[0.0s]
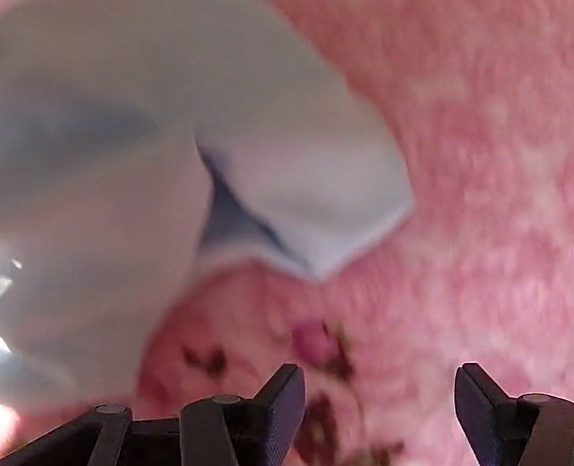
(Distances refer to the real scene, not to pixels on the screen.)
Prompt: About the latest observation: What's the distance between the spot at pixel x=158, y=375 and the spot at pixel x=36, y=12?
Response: 26.0cm

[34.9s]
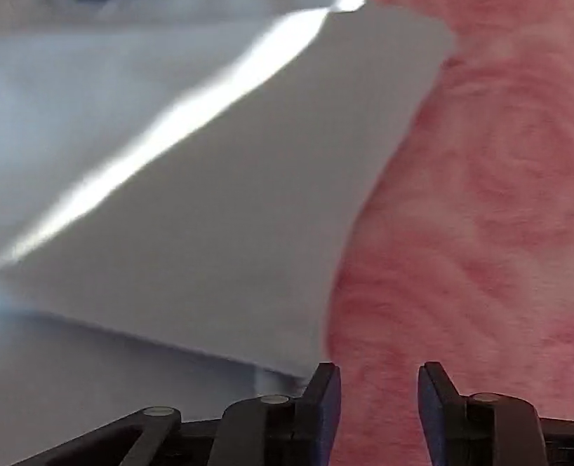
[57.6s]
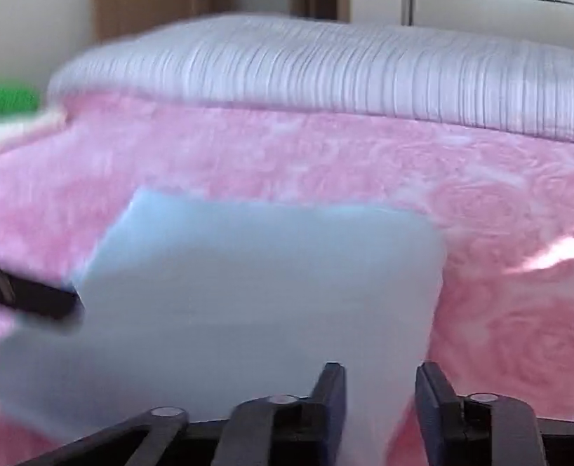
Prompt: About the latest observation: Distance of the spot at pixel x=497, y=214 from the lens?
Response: 44.7cm

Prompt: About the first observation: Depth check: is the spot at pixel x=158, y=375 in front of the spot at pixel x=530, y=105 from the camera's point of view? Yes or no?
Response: yes

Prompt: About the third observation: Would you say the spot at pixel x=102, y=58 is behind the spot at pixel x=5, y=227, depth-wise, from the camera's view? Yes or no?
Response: yes

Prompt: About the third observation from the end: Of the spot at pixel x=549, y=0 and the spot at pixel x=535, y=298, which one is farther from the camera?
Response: the spot at pixel x=549, y=0

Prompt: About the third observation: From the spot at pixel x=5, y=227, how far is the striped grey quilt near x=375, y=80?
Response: 60.2cm

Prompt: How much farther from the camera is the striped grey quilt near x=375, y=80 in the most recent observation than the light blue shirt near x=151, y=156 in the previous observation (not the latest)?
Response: 59.4cm

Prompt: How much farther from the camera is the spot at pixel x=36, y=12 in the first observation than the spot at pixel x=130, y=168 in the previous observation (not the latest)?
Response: 8.8cm

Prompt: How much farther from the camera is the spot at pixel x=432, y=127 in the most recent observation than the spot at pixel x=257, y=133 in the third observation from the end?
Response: 37.8cm

